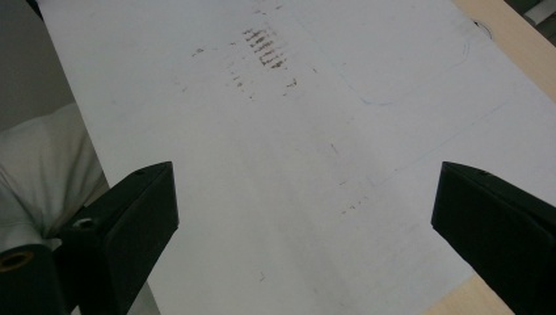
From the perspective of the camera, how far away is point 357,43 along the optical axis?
0.372 m

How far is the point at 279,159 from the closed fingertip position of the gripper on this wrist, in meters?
0.210

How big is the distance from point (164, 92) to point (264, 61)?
13.0cm

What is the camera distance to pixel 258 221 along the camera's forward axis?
30.0 cm

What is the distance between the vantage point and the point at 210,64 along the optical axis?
0.362 m

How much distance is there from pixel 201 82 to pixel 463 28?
0.356 m

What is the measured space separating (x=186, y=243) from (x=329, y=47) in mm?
292

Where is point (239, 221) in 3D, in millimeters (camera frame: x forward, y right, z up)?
(300, -40, -67)

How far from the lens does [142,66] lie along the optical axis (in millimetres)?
362

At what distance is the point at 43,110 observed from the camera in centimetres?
107.7

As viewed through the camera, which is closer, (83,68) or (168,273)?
(168,273)

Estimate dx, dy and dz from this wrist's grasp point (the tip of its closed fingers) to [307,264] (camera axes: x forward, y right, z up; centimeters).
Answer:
(17.5, 2.1, -10.2)

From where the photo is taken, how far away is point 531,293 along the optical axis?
6.2 centimetres

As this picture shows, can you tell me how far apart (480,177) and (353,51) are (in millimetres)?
325

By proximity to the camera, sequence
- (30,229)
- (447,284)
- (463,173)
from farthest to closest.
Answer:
(30,229) → (447,284) → (463,173)

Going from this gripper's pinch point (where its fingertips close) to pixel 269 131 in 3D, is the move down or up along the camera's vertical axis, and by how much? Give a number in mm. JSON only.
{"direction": "up", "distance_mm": 36}

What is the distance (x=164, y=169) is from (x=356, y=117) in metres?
0.288

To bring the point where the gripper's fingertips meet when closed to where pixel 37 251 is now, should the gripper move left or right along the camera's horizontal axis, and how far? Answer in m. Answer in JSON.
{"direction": "left", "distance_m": 0.057}

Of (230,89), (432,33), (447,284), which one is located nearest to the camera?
(447,284)

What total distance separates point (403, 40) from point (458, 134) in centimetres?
14.3

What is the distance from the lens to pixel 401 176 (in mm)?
316

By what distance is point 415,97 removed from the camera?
13.68 inches

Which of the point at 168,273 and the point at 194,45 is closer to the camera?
the point at 168,273

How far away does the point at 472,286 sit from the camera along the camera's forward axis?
280mm

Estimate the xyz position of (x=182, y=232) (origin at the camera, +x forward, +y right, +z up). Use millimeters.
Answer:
(296, -98, -79)

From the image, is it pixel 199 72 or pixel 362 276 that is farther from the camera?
pixel 199 72

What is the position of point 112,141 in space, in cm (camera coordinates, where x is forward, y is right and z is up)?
(32.9, -19.2, 1.9)
